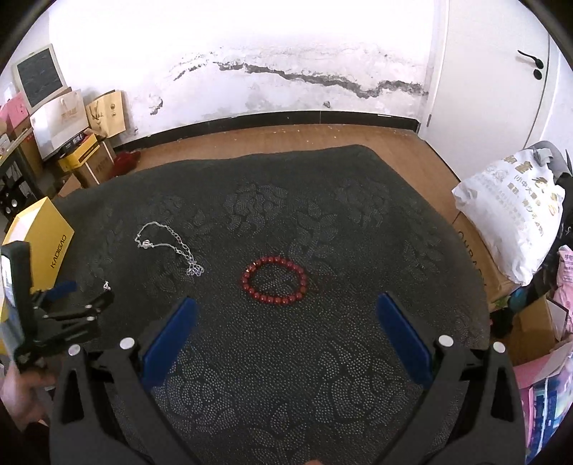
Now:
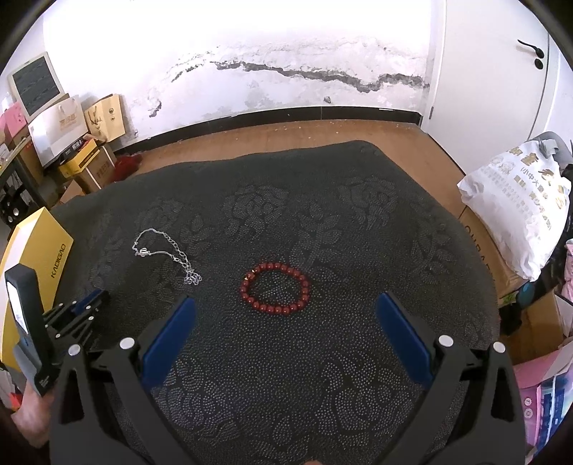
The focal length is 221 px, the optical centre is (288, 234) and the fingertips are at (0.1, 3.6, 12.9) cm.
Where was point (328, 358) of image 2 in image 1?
[325, 347]
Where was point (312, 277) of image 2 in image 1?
[310, 271]
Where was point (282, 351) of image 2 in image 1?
[280, 339]
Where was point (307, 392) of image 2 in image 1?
[304, 380]
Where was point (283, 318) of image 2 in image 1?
[282, 309]
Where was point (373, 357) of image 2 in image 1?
[368, 347]
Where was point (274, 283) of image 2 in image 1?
[274, 276]
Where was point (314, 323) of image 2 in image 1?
[311, 314]
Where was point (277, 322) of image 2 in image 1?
[276, 312]
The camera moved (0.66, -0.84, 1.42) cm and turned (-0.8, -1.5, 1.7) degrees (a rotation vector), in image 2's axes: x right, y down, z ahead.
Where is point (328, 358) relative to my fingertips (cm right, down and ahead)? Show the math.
In image 1: (325, 347)
Lens distortion: too large to triangulate
Depth by eye ≈ 17.7 cm
Right of the camera ≈ 3.7 cm
Down from the camera ≈ 11.4 cm
Offset = (right, down, depth) - fingertips = (3.7, 11.4, 17.7) - (0.1, 3.6, 12.9) = (3.6, 7.8, 4.8) cm
If I closed now, would that point be between the fingertips? no
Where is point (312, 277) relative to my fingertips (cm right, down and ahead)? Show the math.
In image 1: (310, 271)
Lens distortion: small
With the camera's turn undone = (310, 271) rotated by (0.8, 1.5, -1.7) degrees = (317, 267)
Shift in y = 267 - 277 = -10 px
Pixels from centre = 267 - 234 = 33 px
Depth = (focal length * move down - pixels from centre * move ahead) / shift = (221 * (-0.84) - 33 * 1.42) / (-10) = (-185.64 - 46.86) / (-10) = -232.5 / (-10) = 23.2 cm
Right of the camera = (x - centre x) * depth / focal length = (312 - 288) * 23.2 / 221 = 2.5 cm
Down from the camera = (y - centre y) * depth / focal length = (277 - 234) * 23.2 / 221 = 4.5 cm
Offset = (right, down, depth) - fingertips = (2.5, 4.5, 23.2) - (0.1, 3.6, 12.9) = (2.4, 0.9, 10.3) cm
If I closed now, would that point be between the fingertips? no
